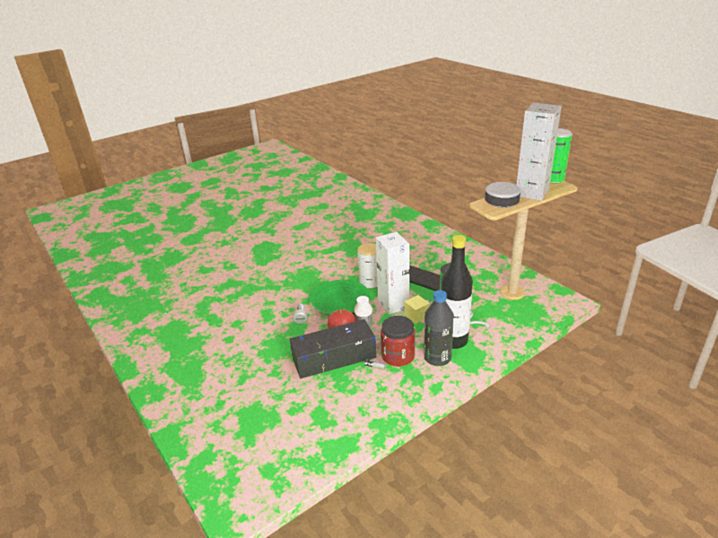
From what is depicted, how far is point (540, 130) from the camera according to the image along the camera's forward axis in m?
1.309

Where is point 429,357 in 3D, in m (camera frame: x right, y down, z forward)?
(0.171, 0.215, 1.356)

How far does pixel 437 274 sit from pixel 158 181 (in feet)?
4.454

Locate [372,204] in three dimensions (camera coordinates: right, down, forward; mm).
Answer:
(49, -242, 2102)

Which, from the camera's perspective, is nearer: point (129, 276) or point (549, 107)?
point (549, 107)

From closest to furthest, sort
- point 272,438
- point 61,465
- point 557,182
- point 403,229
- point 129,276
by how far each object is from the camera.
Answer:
point 272,438 → point 557,182 → point 129,276 → point 403,229 → point 61,465

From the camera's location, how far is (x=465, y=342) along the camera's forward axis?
1.410 metres

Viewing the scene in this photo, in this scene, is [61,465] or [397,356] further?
[61,465]

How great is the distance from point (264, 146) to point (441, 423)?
4.928ft

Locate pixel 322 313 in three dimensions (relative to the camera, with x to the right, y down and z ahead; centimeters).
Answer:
(-10.1, 12.4, 155.9)

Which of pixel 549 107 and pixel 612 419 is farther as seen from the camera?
pixel 612 419

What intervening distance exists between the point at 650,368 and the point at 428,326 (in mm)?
1538

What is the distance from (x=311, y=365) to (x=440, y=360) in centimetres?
31.0

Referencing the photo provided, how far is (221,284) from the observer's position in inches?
67.03

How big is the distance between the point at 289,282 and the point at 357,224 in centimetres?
40.5

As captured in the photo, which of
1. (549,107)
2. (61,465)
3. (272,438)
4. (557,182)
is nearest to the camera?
(272,438)

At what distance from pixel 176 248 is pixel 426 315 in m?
0.994

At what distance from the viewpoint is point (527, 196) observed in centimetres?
141.0

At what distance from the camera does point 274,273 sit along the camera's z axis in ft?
5.717

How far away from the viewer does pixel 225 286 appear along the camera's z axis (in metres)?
1.693

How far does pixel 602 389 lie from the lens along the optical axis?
90.03 inches

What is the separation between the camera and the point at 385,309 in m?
1.558

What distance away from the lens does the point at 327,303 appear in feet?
5.214
